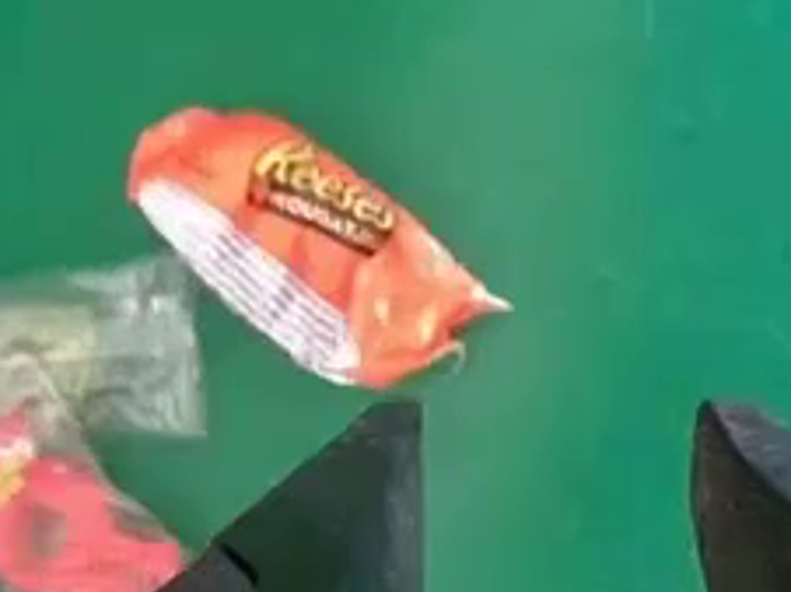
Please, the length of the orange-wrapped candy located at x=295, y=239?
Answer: 75 millimeters
